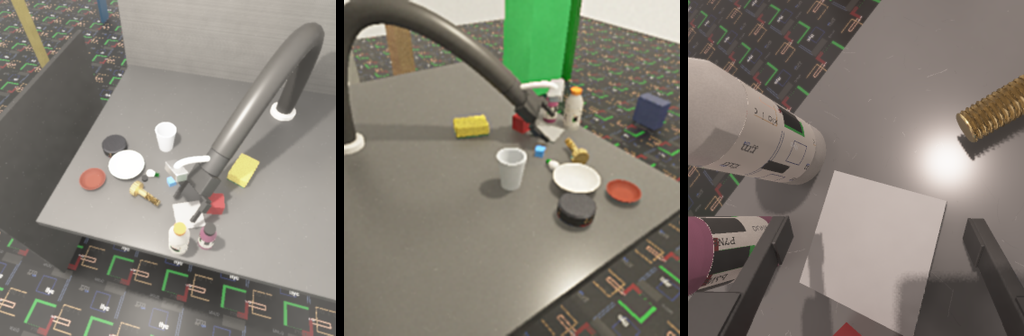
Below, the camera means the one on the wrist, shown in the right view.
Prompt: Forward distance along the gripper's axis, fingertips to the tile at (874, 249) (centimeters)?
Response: 0.8cm

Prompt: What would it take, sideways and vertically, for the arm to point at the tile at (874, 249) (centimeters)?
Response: Left 0.2cm, then down 2.7cm

